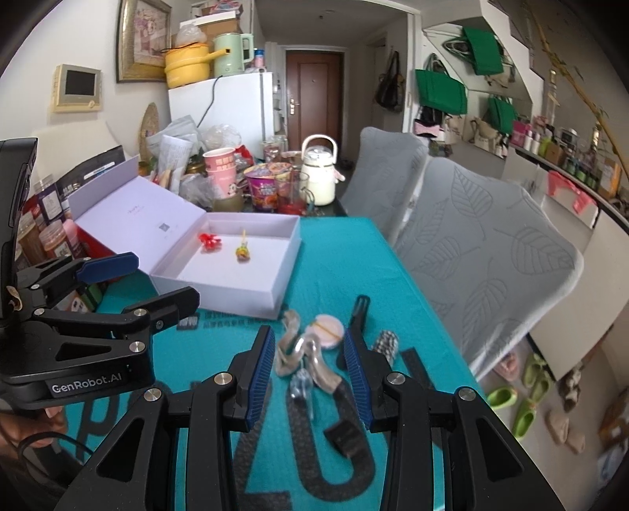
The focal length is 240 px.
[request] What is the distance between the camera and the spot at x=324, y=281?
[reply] 42.3 cm
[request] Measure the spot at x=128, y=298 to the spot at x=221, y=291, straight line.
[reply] 23.6 cm
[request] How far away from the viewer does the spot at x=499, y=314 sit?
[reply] 33.7 cm
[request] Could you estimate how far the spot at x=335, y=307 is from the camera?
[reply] 37.6 cm
